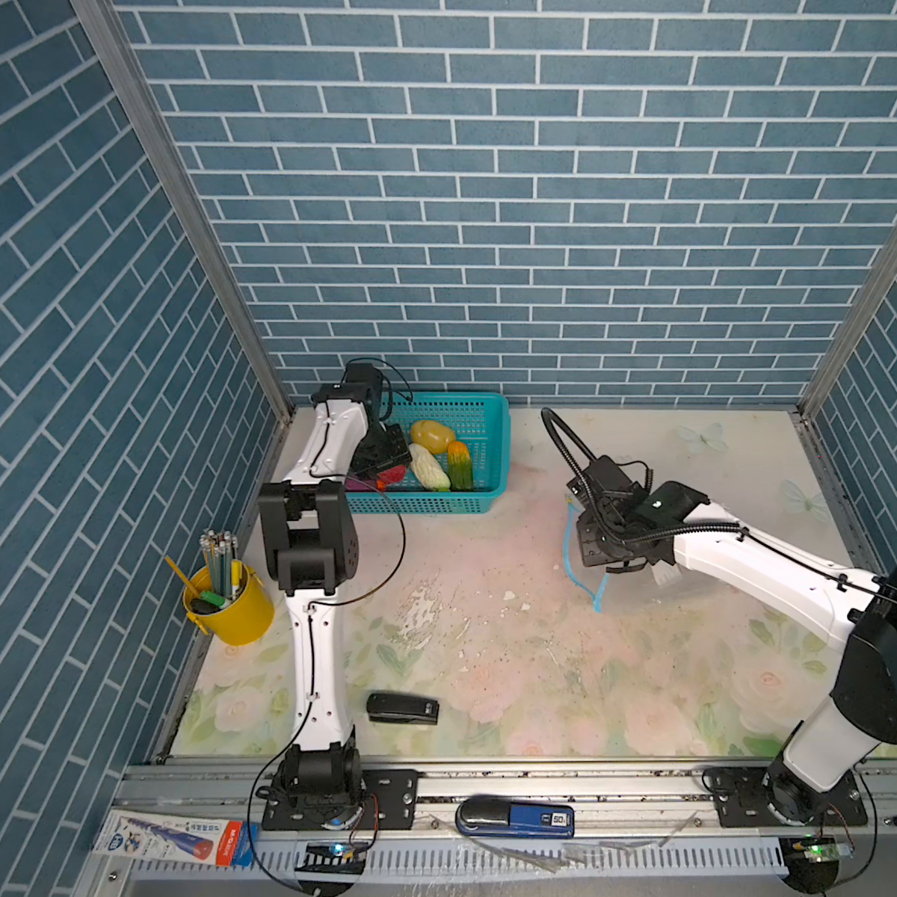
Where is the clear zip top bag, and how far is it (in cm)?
(610, 587), 81.1 cm
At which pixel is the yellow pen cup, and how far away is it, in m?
(248, 619), 0.823 m
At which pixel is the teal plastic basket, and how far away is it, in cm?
(482, 421), 114.4 cm
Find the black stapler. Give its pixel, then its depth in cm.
(383, 707), 79.9 cm
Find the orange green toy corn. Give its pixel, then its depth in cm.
(458, 460), 108.0 cm
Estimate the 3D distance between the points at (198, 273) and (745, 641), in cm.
112.0
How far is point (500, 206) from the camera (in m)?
0.918
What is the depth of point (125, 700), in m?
0.768
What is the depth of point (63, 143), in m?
0.668
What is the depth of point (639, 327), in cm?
110.3
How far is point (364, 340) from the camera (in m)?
1.128
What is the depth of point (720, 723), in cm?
82.4
